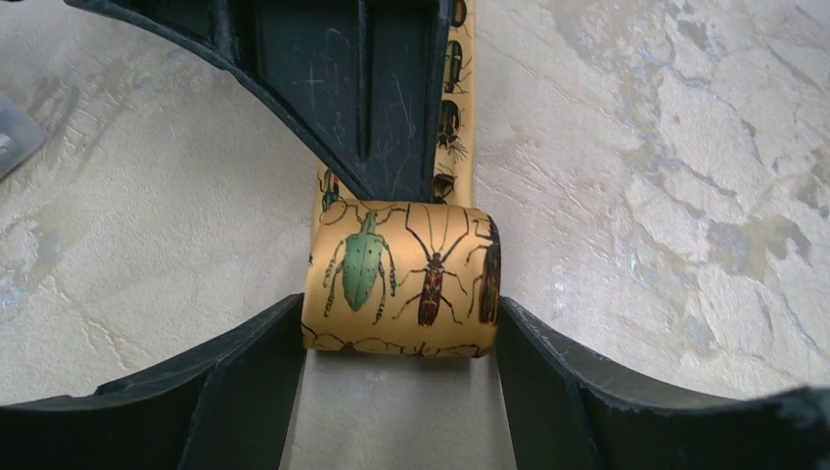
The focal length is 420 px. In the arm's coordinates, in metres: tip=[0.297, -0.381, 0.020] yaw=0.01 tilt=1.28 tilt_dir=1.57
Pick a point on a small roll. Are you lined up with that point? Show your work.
Small roll: at (404, 259)
Spot straight below the gripper: (399, 306)
Gap right in the picture: about 0.001 m
Gap up in the picture: about 0.002 m
Picture right, in the arm's axes = (cos(yaw), sin(yaw)) = (cos(0.01), sin(0.01)) = (1.000, 0.010)
Picture up, in the arm's axes = (-sin(yaw), cos(yaw)) = (-0.010, 1.000)
Move = gap right * picture right + gap up * picture up = 0.001 * (1.000, 0.010) + 0.002 * (-0.010, 1.000) = (0.001, 0.002) m
Goal = tip + move = (0.297, -0.381) + (0.001, 0.002) = (0.298, -0.379) m
Distance to move = sqrt(0.001^2 + 0.002^2) = 0.002 m
Lined up (within 0.02 m)? 0.002 < 0.02, so yes
